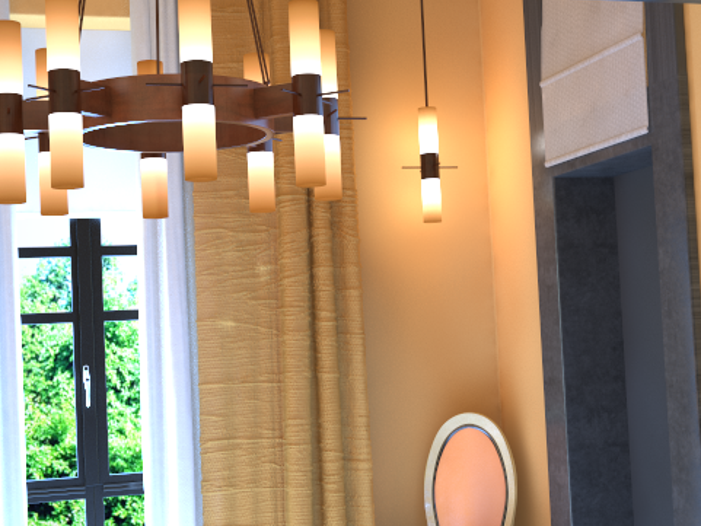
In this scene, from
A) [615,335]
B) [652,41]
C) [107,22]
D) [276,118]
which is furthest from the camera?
[107,22]

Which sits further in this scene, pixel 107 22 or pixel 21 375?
pixel 107 22

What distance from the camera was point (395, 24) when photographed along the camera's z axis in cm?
620

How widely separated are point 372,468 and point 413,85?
183cm

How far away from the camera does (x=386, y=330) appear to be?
608cm

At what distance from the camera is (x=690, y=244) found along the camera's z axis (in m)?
4.43

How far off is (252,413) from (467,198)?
4.85ft

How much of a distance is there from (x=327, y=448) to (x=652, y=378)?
1464 mm

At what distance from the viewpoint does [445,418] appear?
6119mm

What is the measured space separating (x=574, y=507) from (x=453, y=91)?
2098 millimetres

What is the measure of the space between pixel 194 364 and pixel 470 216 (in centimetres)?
151

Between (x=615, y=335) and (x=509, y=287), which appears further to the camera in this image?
(x=509, y=287)

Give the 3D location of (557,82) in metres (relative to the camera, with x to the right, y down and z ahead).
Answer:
(0.87, -0.76, 5.37)

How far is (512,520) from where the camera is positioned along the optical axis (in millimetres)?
5797

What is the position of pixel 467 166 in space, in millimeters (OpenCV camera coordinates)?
(566, -466, 6242)

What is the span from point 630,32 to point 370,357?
2053 mm

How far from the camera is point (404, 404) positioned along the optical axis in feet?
19.9

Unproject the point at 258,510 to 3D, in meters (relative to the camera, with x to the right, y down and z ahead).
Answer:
(-0.40, 1.09, 5.71)

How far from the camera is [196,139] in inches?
136

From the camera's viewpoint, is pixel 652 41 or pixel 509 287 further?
pixel 509 287

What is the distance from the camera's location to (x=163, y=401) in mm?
5687

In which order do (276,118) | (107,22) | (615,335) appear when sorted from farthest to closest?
1. (107,22)
2. (615,335)
3. (276,118)

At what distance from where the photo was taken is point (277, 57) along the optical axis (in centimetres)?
581
